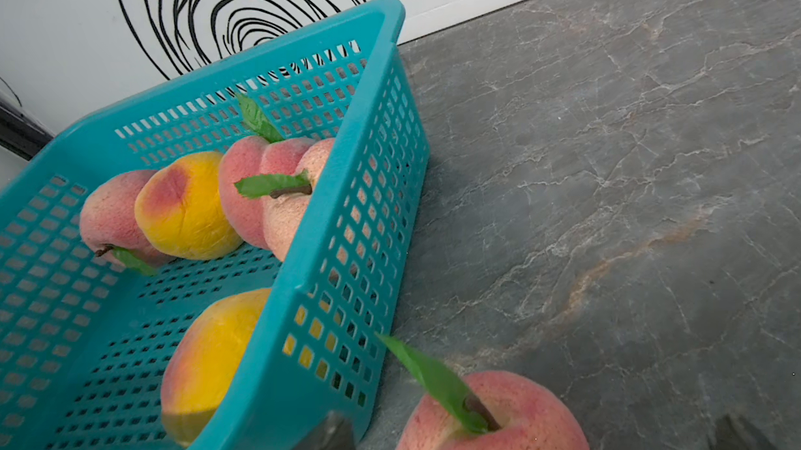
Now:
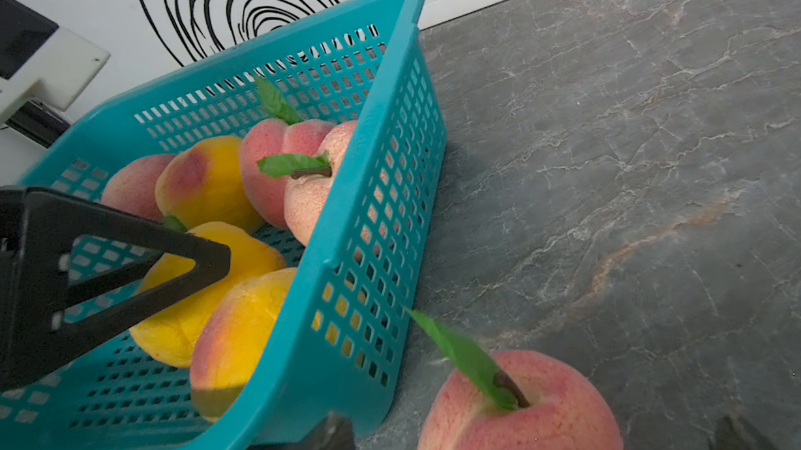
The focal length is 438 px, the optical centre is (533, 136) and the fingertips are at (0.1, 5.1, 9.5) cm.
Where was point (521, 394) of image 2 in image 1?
[491, 417]
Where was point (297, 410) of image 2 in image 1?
[268, 434]
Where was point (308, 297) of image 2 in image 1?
[280, 322]
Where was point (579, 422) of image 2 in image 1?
[547, 445]
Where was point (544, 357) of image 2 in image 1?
[516, 378]
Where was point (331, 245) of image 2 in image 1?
[303, 269]
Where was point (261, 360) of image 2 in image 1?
[232, 385]
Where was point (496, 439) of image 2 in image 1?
out of view
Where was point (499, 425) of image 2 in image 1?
[468, 449]
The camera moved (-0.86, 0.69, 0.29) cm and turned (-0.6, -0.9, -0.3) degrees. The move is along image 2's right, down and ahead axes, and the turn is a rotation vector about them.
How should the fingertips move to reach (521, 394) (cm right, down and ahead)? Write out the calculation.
Match in image 1: (491, 417)
Lens distortion: small
With the camera's turn undone = (491, 417) rotated by (0.6, 0.9, 0.3) degrees = (497, 410)
Disparity in x = 497 - 521 = -24 px
Pixels from centre = 497 - 533 = -36 px
Depth = (focal length * move right - pixels from centre * move ahead) / disparity = (438 * (-0.86) - (-36) * 0.29) / (-24) = (-376.68 - (-10.44)) / (-24) = -366.24 / (-24) = 15.3 cm
Right of the camera ~ -0.4 cm
Down from the camera ~ 8.4 cm
Offset = (right, down, depth) - fingertips = (-0.4, 8.4, 15.3) - (0.1, 5.1, 9.5) = (-0.5, 3.3, 5.8) cm
Between the fingers? no
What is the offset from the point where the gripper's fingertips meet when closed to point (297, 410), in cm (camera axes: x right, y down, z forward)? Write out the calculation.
Match in image 1: (268, 434)
Lens distortion: small
With the camera's turn undone = (268, 434) rotated by (0.6, 0.9, 0.3) degrees = (278, 423)
Disparity in x = 278 - 297 = -19 px
Pixels from centre = 278 - 533 = -255 px
Depth = (focal length * move right - pixels from centre * move ahead) / disparity = (438 * (-0.86) - (-255) * 0.29) / (-19) = (-376.68 - (-73.95)) / (-19) = -302.73 / (-19) = 15.9 cm
Right of the camera ~ -8.6 cm
Down from the camera ~ 9.3 cm
Offset = (right, down, depth) - fingertips = (-8.6, 9.3, 15.9) - (0.1, 5.1, 9.5) = (-8.7, 4.2, 6.4) cm
Between the fingers? no
